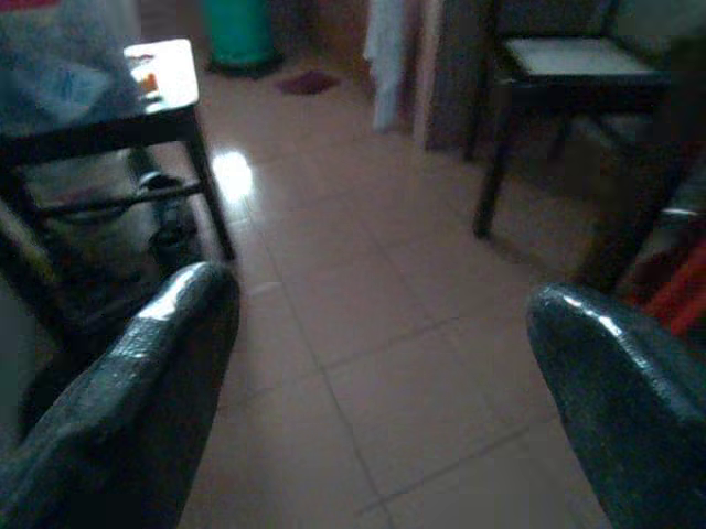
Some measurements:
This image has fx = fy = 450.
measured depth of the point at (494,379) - 0.909 m.
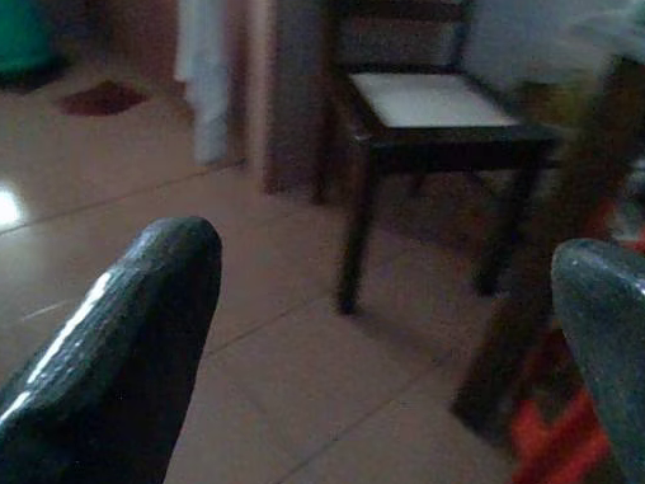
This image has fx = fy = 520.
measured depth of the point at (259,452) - 0.874 m.
